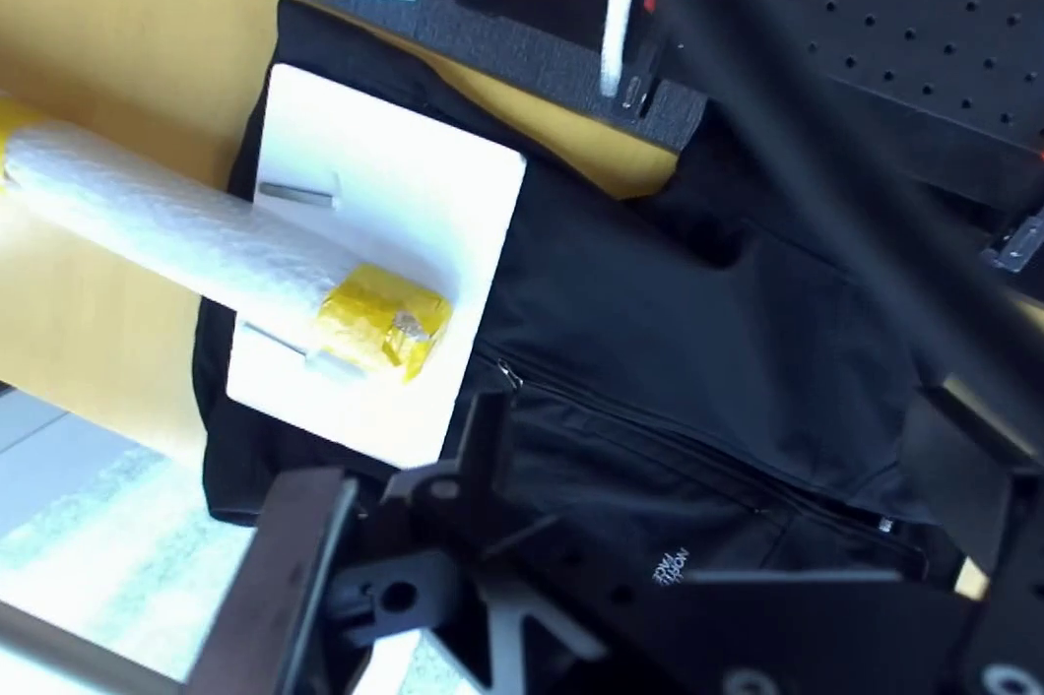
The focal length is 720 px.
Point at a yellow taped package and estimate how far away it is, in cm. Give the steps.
Location: (381, 314)
Endpoints: (327, 297), (431, 346)
Apparent span = sqrt((431 - 327)^2 + (346 - 297)^2) = 115 px
Actual span ≈ 7.9 cm
Depth = focal length * actual span / apparent span = 720 * 7.9 / 115 = 49.5 cm
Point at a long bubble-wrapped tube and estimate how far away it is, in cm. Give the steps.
Location: (338, 307)
Endpoints: (160, 272), (203, 186)
Apparent span = sqrt((203 - 160)^2 + (272 - 186)^2) = 96 px
Actual span ≈ 7.0 cm
Depth = focal length * actual span / apparent span = 720 * 7.0 / 96 = 52.5 cm
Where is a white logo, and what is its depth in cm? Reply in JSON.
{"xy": [671, 560], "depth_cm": 61.0}
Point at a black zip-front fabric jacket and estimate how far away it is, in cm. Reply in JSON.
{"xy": [701, 358], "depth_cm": 54.5}
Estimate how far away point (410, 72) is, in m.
0.51
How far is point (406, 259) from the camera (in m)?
0.56
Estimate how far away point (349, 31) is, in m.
0.51
